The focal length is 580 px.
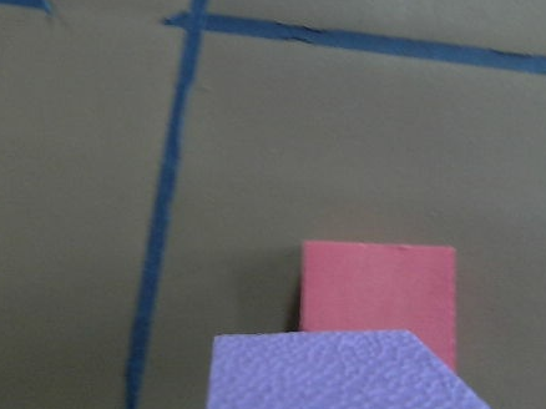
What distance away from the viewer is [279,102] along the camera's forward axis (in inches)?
12.19

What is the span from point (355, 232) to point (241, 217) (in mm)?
61

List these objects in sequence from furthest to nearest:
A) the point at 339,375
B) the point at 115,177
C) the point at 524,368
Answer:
the point at 115,177, the point at 524,368, the point at 339,375

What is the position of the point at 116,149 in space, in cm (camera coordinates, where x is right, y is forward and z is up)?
(-8.5, 31.5, 3.0)

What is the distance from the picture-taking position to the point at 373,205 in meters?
0.300

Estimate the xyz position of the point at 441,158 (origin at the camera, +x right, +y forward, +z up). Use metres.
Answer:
(0.088, 0.299, 0.024)

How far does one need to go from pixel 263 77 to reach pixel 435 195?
111 millimetres

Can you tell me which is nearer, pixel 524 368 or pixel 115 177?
pixel 524 368

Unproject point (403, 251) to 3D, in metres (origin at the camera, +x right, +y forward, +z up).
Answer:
(0.054, 0.237, -0.019)

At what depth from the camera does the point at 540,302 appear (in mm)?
287

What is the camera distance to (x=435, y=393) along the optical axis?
0.116 metres

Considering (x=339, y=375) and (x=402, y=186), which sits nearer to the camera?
(x=339, y=375)

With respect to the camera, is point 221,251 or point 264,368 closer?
point 264,368

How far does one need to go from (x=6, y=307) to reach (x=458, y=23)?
0.286 metres

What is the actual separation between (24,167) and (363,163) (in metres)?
0.185

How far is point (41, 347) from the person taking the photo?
12.18 inches

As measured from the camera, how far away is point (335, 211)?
30.1 centimetres

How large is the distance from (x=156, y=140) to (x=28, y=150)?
0.072 metres

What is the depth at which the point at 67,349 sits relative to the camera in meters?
0.308

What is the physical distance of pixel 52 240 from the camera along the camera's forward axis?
314mm

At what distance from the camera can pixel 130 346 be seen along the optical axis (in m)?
0.305

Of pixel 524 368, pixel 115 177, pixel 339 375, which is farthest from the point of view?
pixel 115 177

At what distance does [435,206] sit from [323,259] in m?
0.084
